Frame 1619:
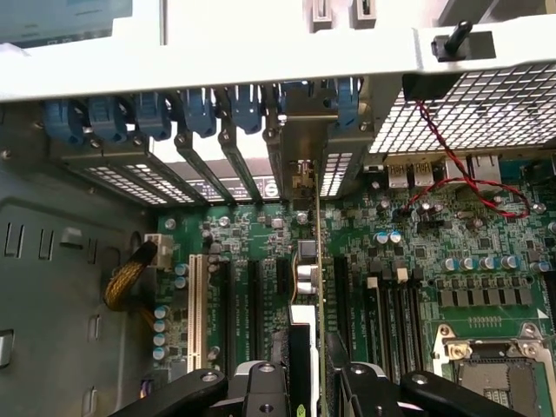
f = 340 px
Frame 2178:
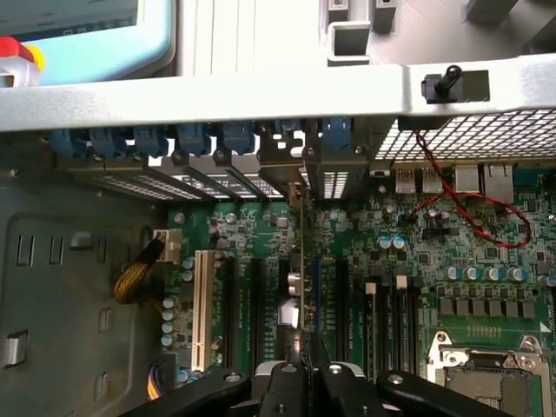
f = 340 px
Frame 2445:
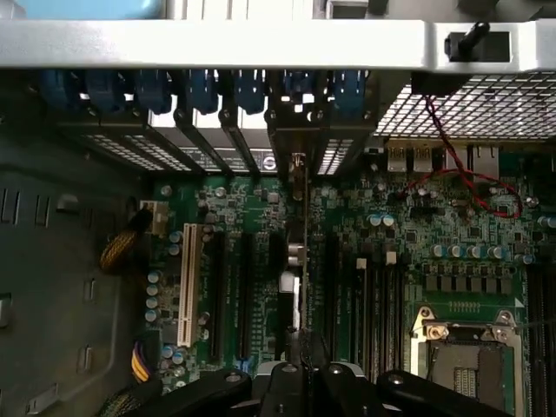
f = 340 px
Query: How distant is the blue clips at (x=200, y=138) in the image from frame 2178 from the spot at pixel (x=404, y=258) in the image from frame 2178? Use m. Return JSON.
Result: {"result_m": 0.170}
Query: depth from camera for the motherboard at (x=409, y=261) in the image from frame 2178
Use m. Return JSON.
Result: {"result_m": 0.243}
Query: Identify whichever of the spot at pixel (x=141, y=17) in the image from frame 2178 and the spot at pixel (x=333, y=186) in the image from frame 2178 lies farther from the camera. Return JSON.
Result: {"result": "spot at pixel (x=141, y=17) in the image from frame 2178"}
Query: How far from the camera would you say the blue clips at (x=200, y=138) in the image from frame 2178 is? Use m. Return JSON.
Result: {"result_m": 0.144}
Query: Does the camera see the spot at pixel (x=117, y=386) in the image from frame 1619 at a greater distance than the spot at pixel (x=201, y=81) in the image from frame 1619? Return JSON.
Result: {"result": true}
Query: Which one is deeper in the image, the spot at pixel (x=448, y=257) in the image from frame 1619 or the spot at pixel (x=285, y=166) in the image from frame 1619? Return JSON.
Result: {"result": "spot at pixel (x=448, y=257) in the image from frame 1619"}
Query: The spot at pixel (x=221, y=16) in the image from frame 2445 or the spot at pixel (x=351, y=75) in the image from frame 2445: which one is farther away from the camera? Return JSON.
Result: {"result": "spot at pixel (x=221, y=16) in the image from frame 2445"}
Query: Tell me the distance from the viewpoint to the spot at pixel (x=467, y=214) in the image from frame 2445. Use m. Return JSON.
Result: {"result_m": 0.243}
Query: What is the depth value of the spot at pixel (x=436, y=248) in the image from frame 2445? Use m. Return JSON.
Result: {"result_m": 0.239}
